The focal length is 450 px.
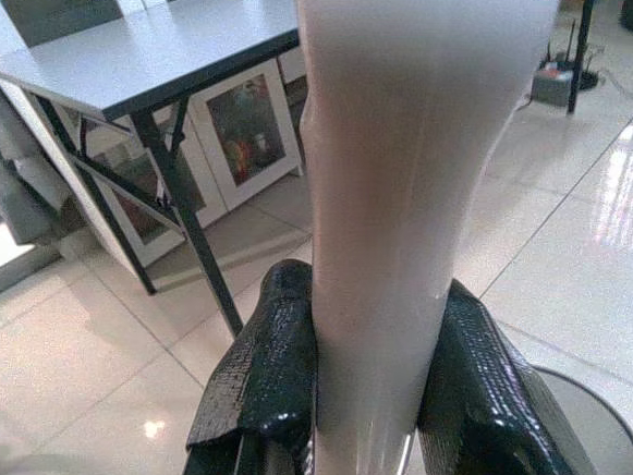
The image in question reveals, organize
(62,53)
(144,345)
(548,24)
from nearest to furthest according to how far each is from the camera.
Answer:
(548,24) → (62,53) → (144,345)

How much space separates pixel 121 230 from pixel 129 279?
0.23 meters

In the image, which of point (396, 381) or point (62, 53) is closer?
point (396, 381)

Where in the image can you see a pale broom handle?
[393, 203]

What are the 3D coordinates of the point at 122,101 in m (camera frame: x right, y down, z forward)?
(-0.227, -0.159, 0.525)

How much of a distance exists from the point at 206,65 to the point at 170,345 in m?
0.70

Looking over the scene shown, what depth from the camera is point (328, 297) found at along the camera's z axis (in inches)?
2.57

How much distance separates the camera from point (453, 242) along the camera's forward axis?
6.0 centimetres

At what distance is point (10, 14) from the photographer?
87.8 cm

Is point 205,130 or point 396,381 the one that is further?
point 205,130

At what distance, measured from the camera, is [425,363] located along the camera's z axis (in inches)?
2.78

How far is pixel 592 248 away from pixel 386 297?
1.16 metres

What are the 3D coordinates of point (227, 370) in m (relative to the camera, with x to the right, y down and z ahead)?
(-0.012, 0.018, 0.061)

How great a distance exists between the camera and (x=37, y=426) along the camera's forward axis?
0.96 m

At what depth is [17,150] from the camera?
1155 mm

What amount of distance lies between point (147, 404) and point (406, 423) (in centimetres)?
99.7

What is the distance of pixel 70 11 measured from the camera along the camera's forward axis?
0.94 meters

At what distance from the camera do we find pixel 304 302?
0.07m
